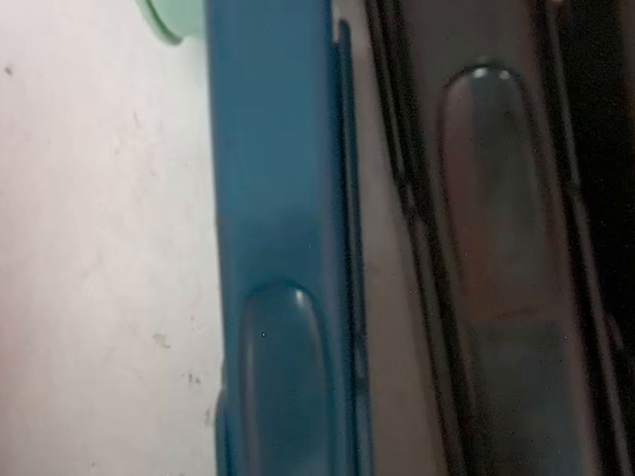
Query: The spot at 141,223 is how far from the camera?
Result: ~11.5 centimetres
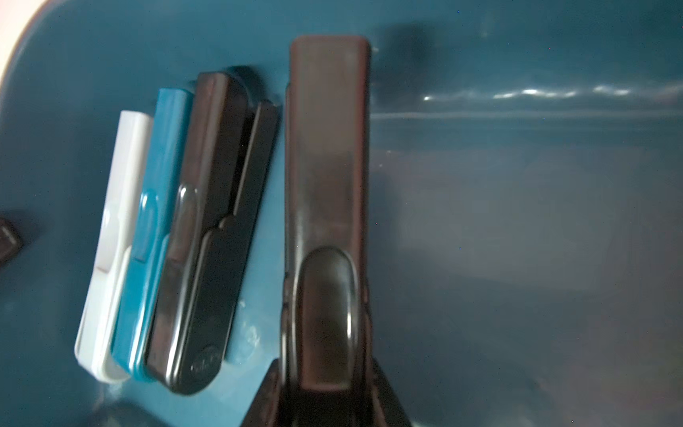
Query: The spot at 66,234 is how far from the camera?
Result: ~14.7 centimetres
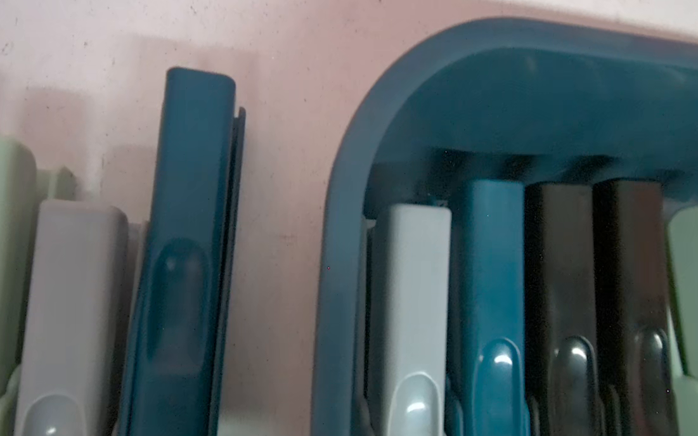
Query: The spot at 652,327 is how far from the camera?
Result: ~15.6 centimetres
